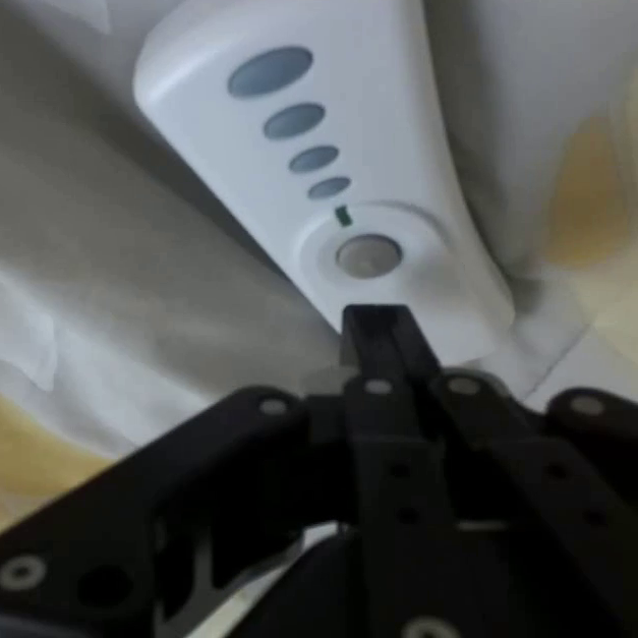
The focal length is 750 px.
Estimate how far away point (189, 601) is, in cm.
10.2
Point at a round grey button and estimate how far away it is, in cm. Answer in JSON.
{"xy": [369, 254], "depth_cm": 17.5}
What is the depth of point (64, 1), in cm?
15.7
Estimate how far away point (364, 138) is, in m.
0.152
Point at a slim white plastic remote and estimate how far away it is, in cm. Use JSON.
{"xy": [284, 81], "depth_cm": 14.4}
